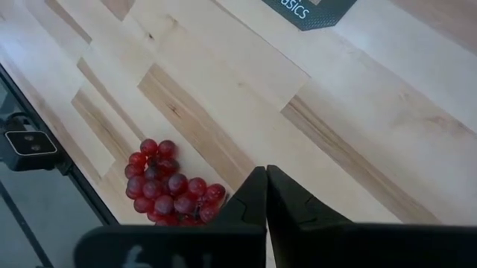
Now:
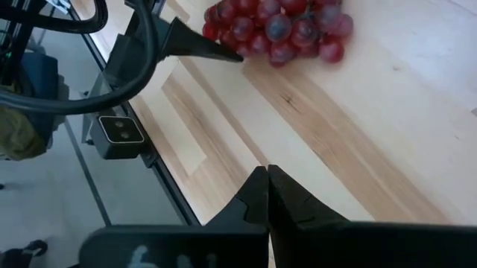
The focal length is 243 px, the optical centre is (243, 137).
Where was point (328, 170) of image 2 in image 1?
[204, 160]
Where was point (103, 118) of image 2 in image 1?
[10, 134]
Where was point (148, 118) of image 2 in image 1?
[61, 130]
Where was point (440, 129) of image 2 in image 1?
[266, 125]
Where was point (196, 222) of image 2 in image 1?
[111, 216]
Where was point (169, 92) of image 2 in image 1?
[78, 106]
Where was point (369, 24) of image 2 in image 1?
[222, 52]
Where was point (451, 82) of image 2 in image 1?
[270, 93]
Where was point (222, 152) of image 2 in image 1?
[127, 154]
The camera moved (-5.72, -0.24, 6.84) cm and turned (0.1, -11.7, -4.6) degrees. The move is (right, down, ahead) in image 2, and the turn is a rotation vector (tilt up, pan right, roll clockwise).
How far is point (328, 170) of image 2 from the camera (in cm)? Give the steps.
Same point in image 1: (204, 160)
Lens distortion: small
Corrected for the turn = (204, 160) rotated by (-0.1, 11.7, 4.6) degrees = (252, 159)
Shift in x = 252 − 328 = -76 px
Pixels from centre = 252 − 243 = 9 px
Depth = (focal length × move right − pixels from centre × move ahead) / shift = (243 × (-5.72) − 9 × 6.84) / (-76) = (-1389.96 − 61.56) / (-76) = -1451.52 / (-76) = 19.1 cm
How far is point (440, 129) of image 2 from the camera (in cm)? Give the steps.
Same point in image 1: (266, 125)
Lens distortion: small
Corrected for the turn = (266, 125) rotated by (-0.1, 11.7, 4.6) degrees = (319, 129)
Shift in x = 319 − 440 = -121 px
Pixels from centre = 319 − 243 = 76 px
Depth = (focal length × move right − pixels from centre × move ahead) / shift = (243 × (-5.72) − 76 × 6.84) / (-121) = (-1389.96 − 519.84) / (-121) = -1909.8 / (-121) = 15.8 cm
